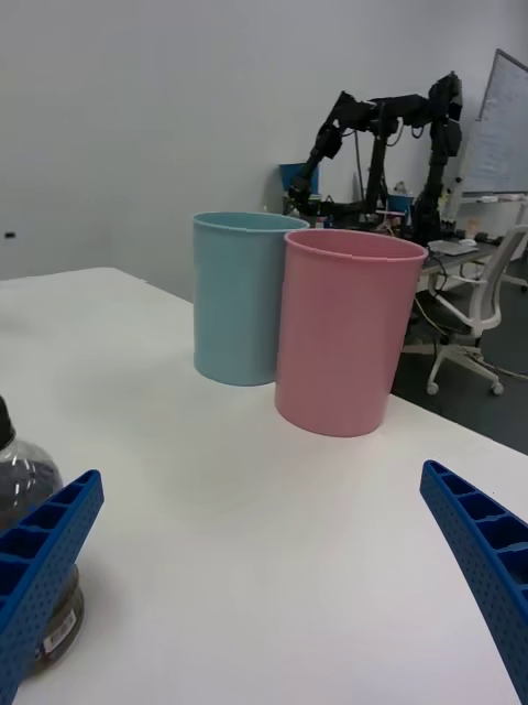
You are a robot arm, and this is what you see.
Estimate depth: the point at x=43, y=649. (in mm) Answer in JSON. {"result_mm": 263}
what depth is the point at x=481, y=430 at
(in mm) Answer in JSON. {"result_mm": 2049}
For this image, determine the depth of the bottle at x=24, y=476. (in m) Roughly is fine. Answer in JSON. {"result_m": 0.23}
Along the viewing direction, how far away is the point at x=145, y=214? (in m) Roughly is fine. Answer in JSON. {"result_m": 1.73}
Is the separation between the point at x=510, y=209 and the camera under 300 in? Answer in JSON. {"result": true}
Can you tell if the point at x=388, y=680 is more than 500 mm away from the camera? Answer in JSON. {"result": false}
